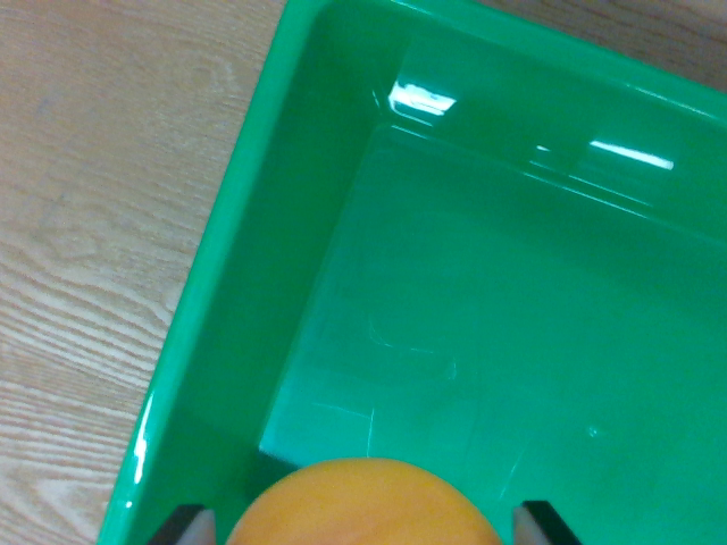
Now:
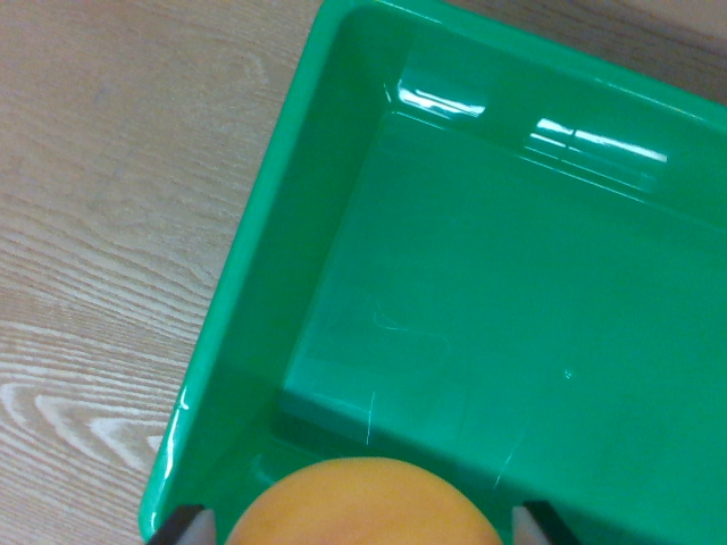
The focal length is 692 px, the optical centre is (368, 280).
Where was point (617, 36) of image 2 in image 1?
[650, 35]
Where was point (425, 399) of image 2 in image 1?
[425, 460]
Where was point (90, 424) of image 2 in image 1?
[37, 486]
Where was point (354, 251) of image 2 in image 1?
[341, 287]
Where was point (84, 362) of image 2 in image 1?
[29, 416]
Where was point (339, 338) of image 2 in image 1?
[323, 389]
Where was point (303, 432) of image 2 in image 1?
hidden
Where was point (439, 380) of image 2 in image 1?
[441, 439]
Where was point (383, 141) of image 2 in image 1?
[374, 159]
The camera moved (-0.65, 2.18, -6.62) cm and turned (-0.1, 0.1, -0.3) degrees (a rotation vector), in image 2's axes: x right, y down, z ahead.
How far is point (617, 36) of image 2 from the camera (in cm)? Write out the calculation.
Match in image 1: (650, 35)
Lens distortion: small
Corrected for the turn = (650, 35) rotated by (0.1, -0.1, 0.3) degrees = (650, 35)
Parallax in x = 650 - 617 = 33 px
Pixels from centre = 650 - 368 = 282 px
Depth = (focal length * move right - pixels from centre * move ahead) / parallax = (692 * (-0.65) - 282 * (-6.62)) / 33 = (-449.8 - (-1866.84)) / 33 = 1417.04 / 33 = 42.9 cm
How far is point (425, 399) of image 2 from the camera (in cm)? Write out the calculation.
Match in image 1: (425, 460)
Lens distortion: small
Corrected for the turn = (425, 460) rotated by (0.1, -0.1, 0.3) degrees = (423, 459)
Parallax in y = 459 - 399 = 60 px
Pixels from centre = 459 - 280 = 179 px
Depth = (focal length * move down - pixels from centre * move ahead) / parallax = (692 * 2.18 - 179 * (-6.62)) / 60 = (1508.56 - (-1184.98)) / 60 = 2693.54 / 60 = 44.9 cm
